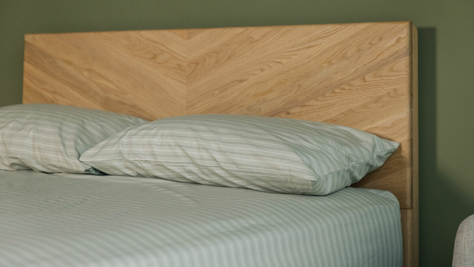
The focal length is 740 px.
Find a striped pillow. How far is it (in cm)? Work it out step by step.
Pixel: (243, 152)
Endpoints: (85, 152), (388, 155)
Span in the image = √((388 - 85)² + (155 - 152)²) = 303 px
Physical span ≈ 70.0 cm
Depth = focal length × physical span / span in the image = 740 × 70.0 / 303 = 171.0 cm
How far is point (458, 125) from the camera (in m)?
1.921
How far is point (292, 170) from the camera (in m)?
1.575
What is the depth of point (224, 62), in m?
2.114
